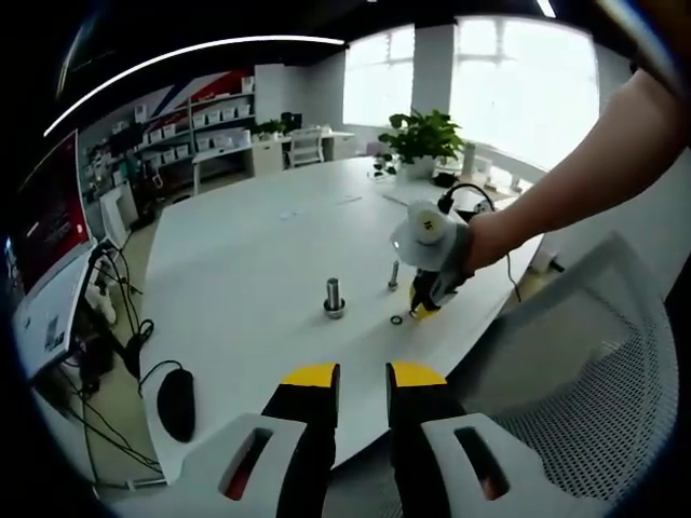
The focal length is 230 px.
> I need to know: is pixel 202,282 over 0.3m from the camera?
Yes
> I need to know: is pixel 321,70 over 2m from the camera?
Yes
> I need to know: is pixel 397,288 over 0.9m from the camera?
No
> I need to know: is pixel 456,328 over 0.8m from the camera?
No
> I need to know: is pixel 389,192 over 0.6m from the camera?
Yes
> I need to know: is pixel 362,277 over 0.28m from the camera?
Yes
